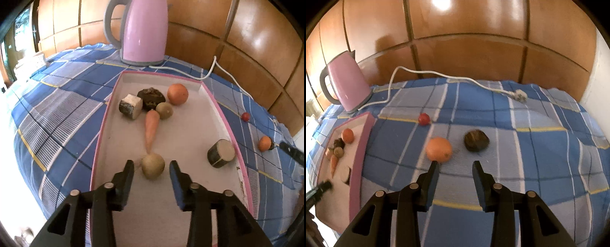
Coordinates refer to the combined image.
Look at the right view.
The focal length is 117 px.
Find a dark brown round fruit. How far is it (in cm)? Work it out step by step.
Position in the image: (476, 140)
Opposite edges: (464, 145), (487, 136)
Apparent size = √((487 - 464)² + (145 - 136)²) = 25 px
Physical size ≈ 4.1 cm
Depth = focal length × physical size / apparent size = 117 × 4.1 / 25 = 19.2 cm
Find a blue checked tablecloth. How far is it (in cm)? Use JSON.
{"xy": [524, 152], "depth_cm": 18.5}
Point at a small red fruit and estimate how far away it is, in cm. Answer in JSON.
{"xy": [424, 118], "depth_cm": 23.5}
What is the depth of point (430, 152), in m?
0.170
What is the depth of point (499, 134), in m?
0.215
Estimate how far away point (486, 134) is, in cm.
19.9
